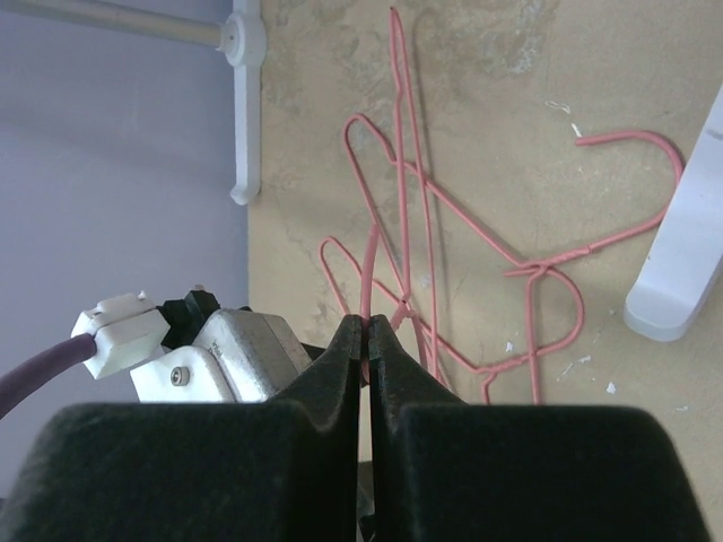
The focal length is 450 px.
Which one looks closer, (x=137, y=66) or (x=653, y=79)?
(x=653, y=79)

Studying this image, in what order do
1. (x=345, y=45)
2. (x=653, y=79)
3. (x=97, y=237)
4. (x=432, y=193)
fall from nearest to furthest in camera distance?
(x=653, y=79), (x=432, y=193), (x=345, y=45), (x=97, y=237)

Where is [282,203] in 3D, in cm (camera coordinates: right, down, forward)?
(-10.2, -8.7, 52.9)

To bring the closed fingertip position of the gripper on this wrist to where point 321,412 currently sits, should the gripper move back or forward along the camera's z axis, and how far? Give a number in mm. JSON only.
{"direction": "back", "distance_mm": 76}

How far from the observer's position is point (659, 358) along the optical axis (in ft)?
0.810

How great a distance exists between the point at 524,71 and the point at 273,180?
1.098ft

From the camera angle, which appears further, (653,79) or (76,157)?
(76,157)

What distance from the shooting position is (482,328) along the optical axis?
33.7cm

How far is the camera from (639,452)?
0.032m

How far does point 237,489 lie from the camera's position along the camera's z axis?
0.101 ft

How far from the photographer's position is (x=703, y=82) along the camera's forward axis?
21.2cm

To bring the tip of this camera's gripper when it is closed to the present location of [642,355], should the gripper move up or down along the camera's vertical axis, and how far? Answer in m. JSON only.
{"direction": "down", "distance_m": 0.029}

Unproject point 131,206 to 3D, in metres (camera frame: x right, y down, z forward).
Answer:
(-0.294, -0.088, 0.546)

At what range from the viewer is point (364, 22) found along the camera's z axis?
0.377 meters

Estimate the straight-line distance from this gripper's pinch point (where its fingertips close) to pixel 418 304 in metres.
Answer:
0.239

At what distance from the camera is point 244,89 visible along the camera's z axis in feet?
1.685

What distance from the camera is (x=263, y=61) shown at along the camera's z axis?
0.508 m

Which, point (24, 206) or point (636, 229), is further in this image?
point (24, 206)

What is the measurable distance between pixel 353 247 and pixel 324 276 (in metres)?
0.063

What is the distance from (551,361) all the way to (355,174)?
239mm

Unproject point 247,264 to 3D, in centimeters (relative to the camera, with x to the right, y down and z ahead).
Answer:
(-18.1, -1.8, 66.3)

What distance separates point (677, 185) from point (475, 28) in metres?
0.171

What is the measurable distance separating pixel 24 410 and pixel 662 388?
66.5 cm

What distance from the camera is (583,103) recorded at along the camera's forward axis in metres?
0.255

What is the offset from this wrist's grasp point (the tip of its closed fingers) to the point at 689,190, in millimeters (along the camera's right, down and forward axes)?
(153, -57, 58)

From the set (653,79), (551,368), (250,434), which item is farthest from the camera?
(551,368)

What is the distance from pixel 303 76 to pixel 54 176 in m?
0.299
